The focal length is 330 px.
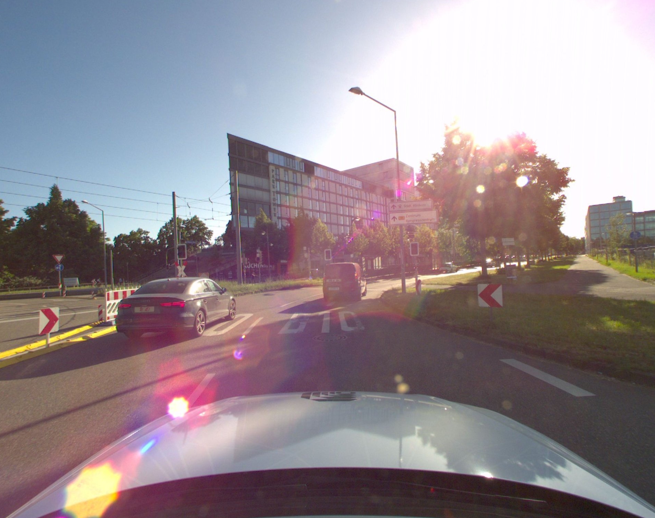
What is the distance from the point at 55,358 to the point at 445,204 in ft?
87.2

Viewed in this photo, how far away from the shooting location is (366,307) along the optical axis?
12.9m

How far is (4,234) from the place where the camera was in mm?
41003

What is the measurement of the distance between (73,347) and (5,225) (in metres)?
49.7

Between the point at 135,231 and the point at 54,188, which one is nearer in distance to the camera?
the point at 54,188

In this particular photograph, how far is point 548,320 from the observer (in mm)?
7576

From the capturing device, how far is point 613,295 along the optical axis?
42.8ft

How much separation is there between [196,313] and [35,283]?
6935cm

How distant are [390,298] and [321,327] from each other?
245 inches

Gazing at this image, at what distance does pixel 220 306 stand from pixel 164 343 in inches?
85.1

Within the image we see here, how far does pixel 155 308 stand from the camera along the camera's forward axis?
675 centimetres

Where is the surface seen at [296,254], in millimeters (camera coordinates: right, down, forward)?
(-5827, -806, 63216)

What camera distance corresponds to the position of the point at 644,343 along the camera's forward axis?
521 centimetres

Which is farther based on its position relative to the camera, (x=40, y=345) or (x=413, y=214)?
(x=413, y=214)

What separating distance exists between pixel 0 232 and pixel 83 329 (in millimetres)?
43038

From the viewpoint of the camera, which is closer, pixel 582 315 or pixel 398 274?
pixel 582 315

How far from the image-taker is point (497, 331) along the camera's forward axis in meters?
6.65

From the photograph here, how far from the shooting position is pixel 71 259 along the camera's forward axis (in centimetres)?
3824

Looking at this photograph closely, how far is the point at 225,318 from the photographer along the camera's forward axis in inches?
390

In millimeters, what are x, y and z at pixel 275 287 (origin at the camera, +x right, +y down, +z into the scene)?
(-3661, 1982, 23460)

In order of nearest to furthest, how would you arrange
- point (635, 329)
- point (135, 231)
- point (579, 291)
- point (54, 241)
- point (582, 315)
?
point (635, 329) < point (582, 315) < point (579, 291) < point (54, 241) < point (135, 231)

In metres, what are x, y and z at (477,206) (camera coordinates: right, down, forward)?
(10.41, -3.57, 23.40)

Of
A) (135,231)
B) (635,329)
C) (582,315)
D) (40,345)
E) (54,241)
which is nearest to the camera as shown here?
(635,329)
